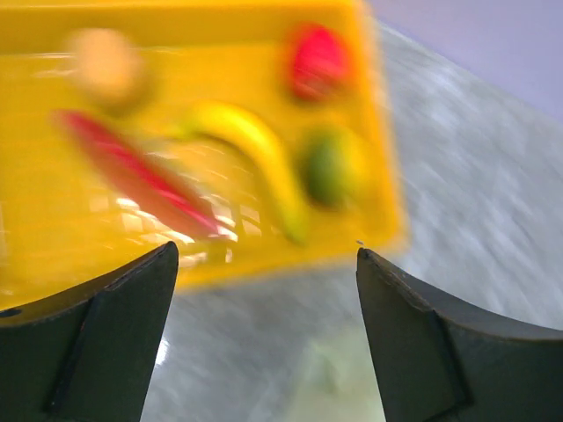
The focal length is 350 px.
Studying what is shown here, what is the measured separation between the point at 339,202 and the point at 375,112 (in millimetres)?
90

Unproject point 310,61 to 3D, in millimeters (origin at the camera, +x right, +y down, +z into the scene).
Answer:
(27, -139, 314)

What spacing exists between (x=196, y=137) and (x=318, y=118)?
13.0 cm

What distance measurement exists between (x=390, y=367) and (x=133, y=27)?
13.40 inches

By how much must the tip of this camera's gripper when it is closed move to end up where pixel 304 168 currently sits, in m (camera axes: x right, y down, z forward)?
(0.029, -0.060, 0.173)

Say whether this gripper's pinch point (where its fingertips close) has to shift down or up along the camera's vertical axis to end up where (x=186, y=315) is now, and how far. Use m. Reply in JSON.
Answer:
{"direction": "down", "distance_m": 0.081}

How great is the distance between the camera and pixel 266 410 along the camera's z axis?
0.340m

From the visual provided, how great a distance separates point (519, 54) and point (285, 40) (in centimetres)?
26.1

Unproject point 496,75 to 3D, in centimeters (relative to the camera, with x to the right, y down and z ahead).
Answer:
(26.2, -16.8, 41.3)

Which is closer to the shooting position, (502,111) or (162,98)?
(162,98)

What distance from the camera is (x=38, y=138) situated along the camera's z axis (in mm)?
313

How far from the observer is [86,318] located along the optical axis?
8.0 cm

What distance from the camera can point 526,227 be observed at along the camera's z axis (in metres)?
0.423

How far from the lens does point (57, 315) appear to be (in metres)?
0.073

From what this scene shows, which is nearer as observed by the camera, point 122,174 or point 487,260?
point 122,174

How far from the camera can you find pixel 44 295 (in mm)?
304

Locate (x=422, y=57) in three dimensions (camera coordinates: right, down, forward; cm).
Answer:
(17.1, -18.7, 41.0)

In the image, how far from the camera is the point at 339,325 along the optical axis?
1.188ft

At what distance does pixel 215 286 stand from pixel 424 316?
282mm

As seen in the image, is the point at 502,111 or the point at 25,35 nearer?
the point at 25,35

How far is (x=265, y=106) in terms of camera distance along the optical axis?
360 millimetres

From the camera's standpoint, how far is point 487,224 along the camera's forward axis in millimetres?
411

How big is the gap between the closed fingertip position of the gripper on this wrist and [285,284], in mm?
212

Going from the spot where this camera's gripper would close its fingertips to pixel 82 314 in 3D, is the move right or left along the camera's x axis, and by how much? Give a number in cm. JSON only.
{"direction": "left", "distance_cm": 4.0}

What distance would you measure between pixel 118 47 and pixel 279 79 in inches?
6.22
